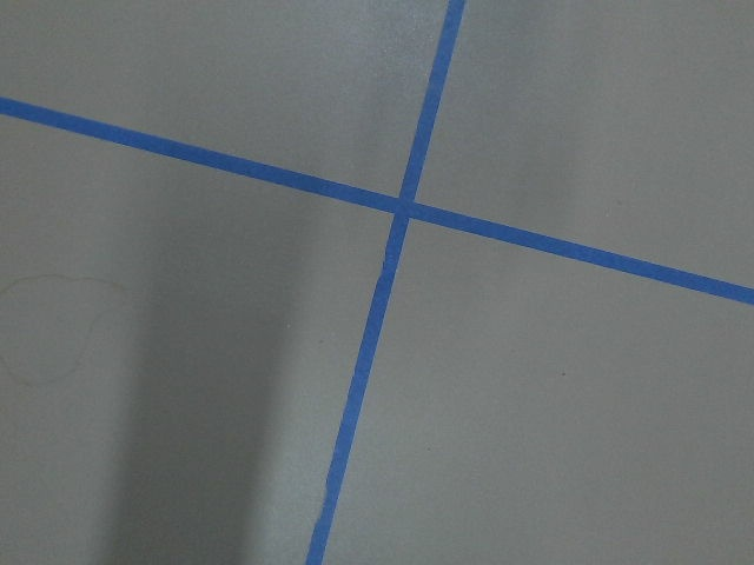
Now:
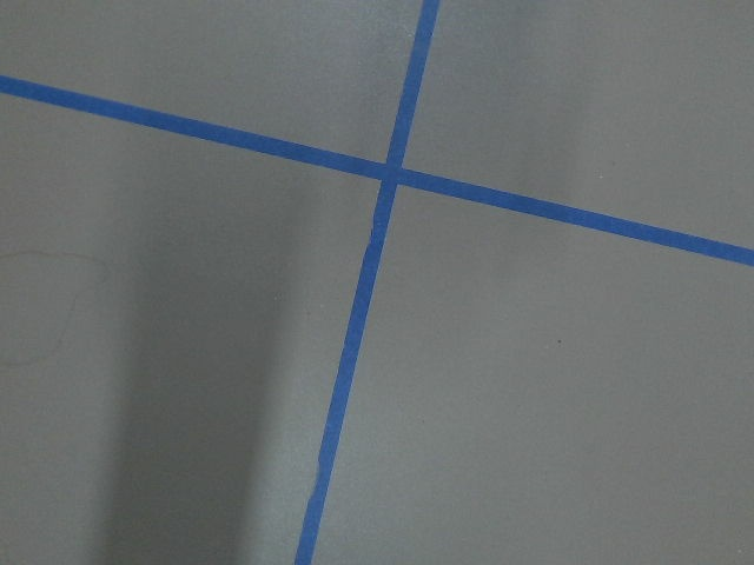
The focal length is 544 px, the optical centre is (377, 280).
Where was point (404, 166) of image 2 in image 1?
[417, 201]
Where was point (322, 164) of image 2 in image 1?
[337, 196]
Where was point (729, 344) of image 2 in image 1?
[729, 380]
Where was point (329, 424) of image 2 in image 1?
[337, 449]
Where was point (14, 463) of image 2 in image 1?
[29, 480]
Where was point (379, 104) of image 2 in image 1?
[394, 140]
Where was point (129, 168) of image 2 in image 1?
[149, 197]
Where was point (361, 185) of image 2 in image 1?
[374, 218]
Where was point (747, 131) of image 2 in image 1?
[750, 174]
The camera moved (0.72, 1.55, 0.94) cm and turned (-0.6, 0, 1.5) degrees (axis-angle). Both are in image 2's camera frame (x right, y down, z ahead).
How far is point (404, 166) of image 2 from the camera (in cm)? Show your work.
In image 1: (417, 201)
Lens distortion: small
Without the rotation = (417, 201) rotated by (0.6, 0, -1.5) degrees = (415, 194)
Shift in y = 194 - 166 = 28 px
Pixels from centre = 194 - 280 = -86 px
Depth = (focal length * move down - pixels from centre * move ahead) / shift = (544 * 1.55 - (-86) * 0.94) / 28 = (843.2 - (-80.84)) / 28 = 924.04 / 28 = 33.0 cm
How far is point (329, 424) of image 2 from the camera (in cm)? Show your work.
In image 1: (337, 449)
Lens distortion: small
Without the rotation = (337, 449) rotated by (0.6, 0, -1.5) degrees = (341, 444)
Shift in y = 444 - 424 = 20 px
Pixels from centre = 444 - 280 = 164 px
Depth = (focal length * move down - pixels from centre * move ahead) / shift = (544 * 1.55 - 164 * 0.94) / 20 = (843.2 - 154.16) / 20 = 689.04 / 20 = 34.5 cm
